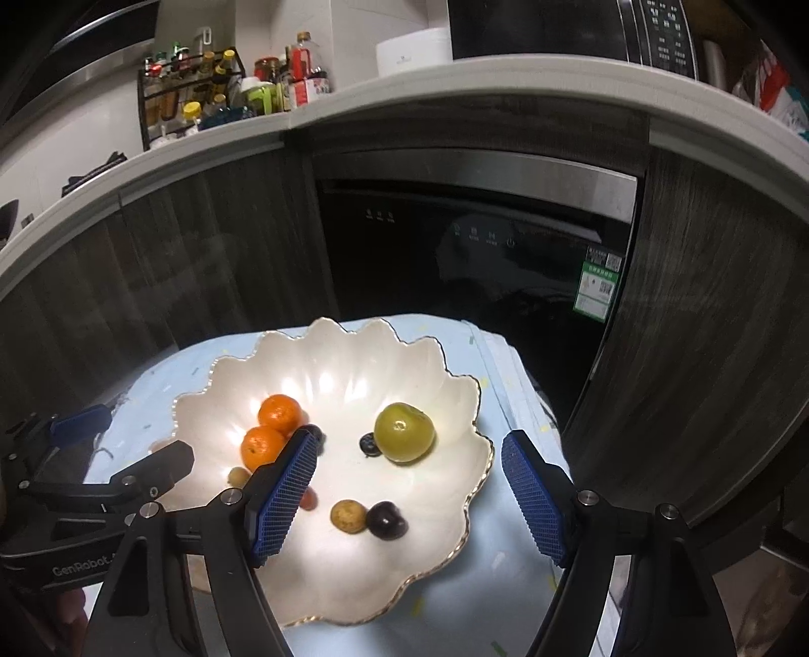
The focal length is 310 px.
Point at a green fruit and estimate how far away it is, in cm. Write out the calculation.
Location: (403, 429)
Edges: (381, 411), (423, 453)
Span in pixels = sqrt((423 - 381)^2 + (453 - 411)^2) = 59 px
True span ≈ 4.7 cm
Distance from the camera = focal length * true span / span in pixels = 310 * 4.7 / 59 = 24.7 cm
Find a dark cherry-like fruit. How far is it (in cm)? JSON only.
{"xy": [386, 523], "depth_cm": 19.1}
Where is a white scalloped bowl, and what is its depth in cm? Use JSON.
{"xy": [332, 575], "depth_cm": 17.5}
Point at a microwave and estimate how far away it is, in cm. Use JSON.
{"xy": [515, 245], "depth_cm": 35.7}
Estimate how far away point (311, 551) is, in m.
0.19
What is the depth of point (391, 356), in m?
0.30
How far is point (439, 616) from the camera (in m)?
0.15
